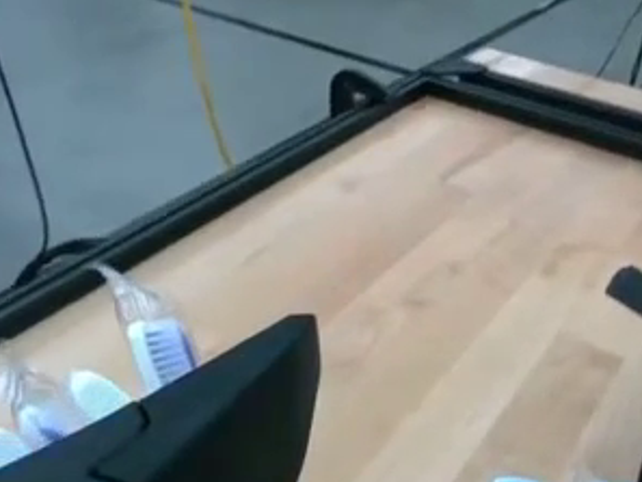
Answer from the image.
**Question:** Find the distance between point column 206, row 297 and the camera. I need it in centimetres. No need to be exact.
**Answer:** Roughly 53 centimetres from the viewpoint.

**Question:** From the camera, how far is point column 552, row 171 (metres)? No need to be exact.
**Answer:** About 0.65 metres from the camera.

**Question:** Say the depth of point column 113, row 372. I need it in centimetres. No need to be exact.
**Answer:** Depth: 48 centimetres.

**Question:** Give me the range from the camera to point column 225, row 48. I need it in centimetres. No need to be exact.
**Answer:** That's 338 centimetres.

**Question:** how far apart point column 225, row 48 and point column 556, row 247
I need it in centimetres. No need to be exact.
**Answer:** That's roughly 303 centimetres.

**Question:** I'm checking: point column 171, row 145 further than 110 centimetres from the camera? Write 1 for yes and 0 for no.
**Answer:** 1

